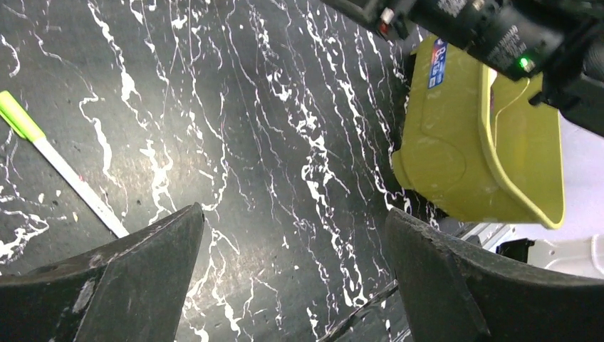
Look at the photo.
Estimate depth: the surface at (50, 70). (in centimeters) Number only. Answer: 26.9
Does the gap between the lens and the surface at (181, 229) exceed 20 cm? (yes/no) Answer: no
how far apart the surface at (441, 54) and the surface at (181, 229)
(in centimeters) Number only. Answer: 55.1
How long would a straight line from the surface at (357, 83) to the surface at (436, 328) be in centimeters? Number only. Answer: 46.9
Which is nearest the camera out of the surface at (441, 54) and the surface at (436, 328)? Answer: surface at (436, 328)
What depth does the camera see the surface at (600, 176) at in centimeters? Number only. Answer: 62.1
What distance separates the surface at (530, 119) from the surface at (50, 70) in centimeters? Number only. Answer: 78.5
